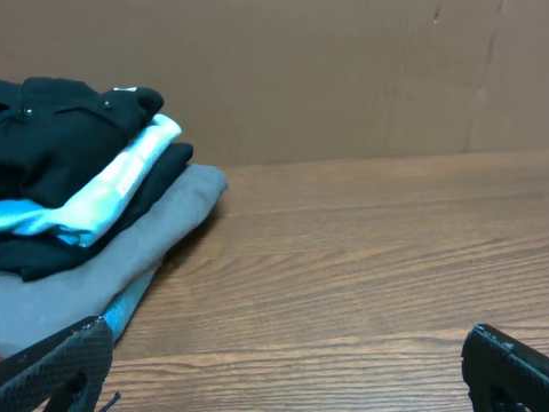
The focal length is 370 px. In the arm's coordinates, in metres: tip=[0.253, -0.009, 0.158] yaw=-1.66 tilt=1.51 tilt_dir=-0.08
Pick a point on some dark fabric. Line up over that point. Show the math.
Dark fabric: pixel (21, 139)
Spot straight below the gripper: below the picture
Offset right in the picture: about -0.215 m
Offset up in the picture: about 0.214 m
Picture right, in the arm's axes = (cos(yaw), sin(yaw)) = (cos(-1.66), sin(-1.66)) = (-0.089, -0.996)
Picture up, in the arm's axes = (-sin(yaw), cos(yaw)) = (0.996, -0.089)
Move = offset right * picture right + offset up * picture up = -0.215 * (-0.089, -0.996) + 0.214 * (0.996, -0.089) = (0.232, 0.195) m
Target = tip + move = (0.253, -0.009) + (0.232, 0.195) = (0.485, 0.186) m
Distance to move = sqrt(0.232^2 + 0.195^2) = 0.303 m
Lined up to begin with (within 0.02 m)? 0.303 >= 0.02, so no
